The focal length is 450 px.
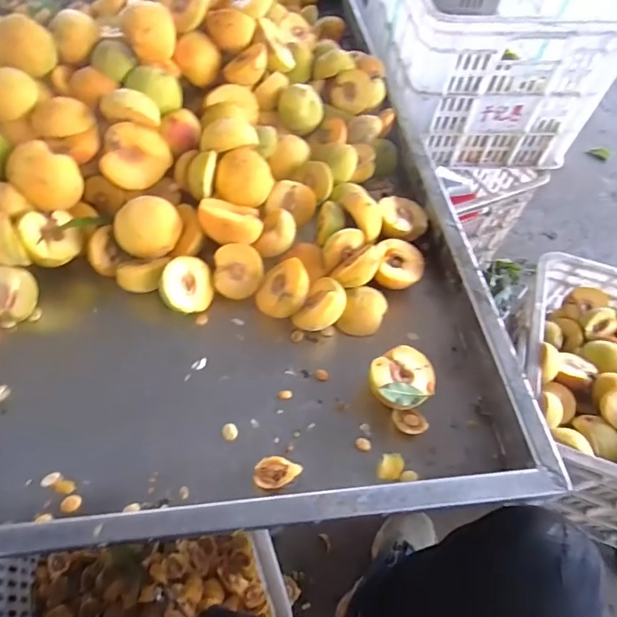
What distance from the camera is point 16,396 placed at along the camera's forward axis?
0.471 metres

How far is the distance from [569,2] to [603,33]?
0.899 ft

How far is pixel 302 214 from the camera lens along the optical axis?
2.019ft

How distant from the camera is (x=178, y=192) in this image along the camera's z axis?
599mm

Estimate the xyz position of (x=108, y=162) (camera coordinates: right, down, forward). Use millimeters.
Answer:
(-253, -184, 559)

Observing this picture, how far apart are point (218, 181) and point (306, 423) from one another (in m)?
0.325

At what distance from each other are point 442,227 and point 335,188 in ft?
0.523

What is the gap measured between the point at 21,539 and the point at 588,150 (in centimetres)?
175.6

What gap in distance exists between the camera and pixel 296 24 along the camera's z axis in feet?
2.502

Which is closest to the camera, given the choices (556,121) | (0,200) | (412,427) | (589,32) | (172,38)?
(412,427)

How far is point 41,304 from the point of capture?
54.5 centimetres

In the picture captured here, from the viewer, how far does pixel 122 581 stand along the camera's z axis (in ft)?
2.031

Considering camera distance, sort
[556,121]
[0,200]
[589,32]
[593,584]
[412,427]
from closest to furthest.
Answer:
[593,584] → [412,427] → [0,200] → [589,32] → [556,121]

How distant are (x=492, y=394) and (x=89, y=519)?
1.312 ft

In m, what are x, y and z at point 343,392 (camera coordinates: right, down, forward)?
(0.037, 0.092, 0.499)

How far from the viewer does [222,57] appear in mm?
666

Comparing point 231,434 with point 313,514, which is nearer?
point 313,514

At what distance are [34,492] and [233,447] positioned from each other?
189mm

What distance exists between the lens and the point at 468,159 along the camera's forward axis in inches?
36.06

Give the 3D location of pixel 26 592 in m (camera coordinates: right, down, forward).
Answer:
(-0.401, 0.403, 0.621)

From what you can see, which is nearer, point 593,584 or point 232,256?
point 593,584

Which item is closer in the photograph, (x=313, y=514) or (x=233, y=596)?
(x=313, y=514)

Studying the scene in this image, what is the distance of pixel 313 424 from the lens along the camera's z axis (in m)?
0.470
